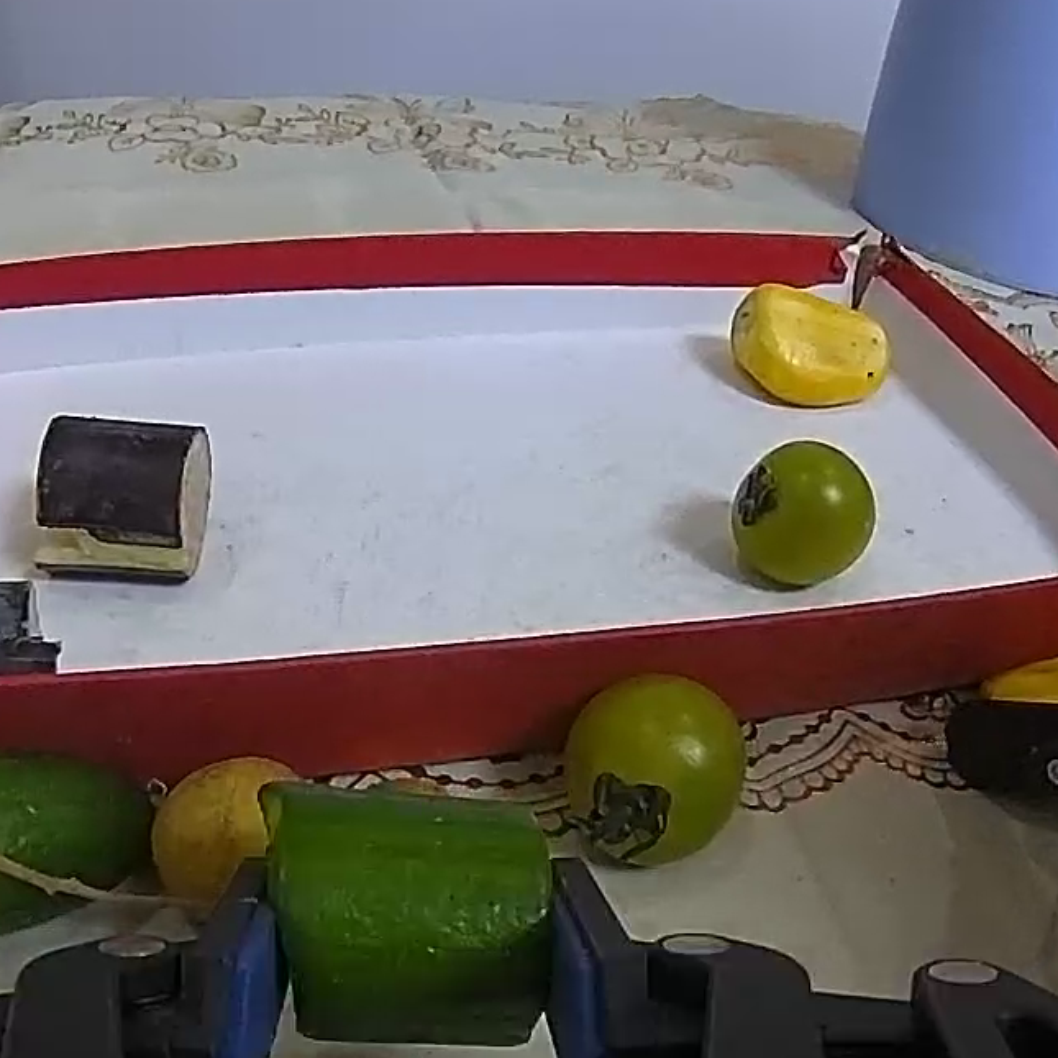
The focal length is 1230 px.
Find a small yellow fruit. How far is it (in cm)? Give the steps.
Location: (218, 817)
Edges: (158, 876), (283, 763)
Span in pixels = sqrt((283 - 158)**2 + (876 - 763)**2) = 169 px
Actual span ~ 2.9 cm
Depth = focal length * actual span / span in pixels = 1230 * 2.9 / 169 = 21.1 cm
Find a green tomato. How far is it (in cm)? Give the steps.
Location: (656, 768)
Edges: (654, 674), (654, 866)
Span in pixels = 866 - 674 = 192 px
Actual span ~ 3.4 cm
Depth = focal length * actual span / span in pixels = 1230 * 3.4 / 192 = 21.8 cm
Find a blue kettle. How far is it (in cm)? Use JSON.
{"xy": [1047, 46], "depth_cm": 44.8}
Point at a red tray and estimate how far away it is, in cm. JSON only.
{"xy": [506, 678], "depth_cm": 22.4}
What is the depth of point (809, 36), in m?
1.148
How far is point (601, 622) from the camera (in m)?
0.278
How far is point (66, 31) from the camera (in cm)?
120.7
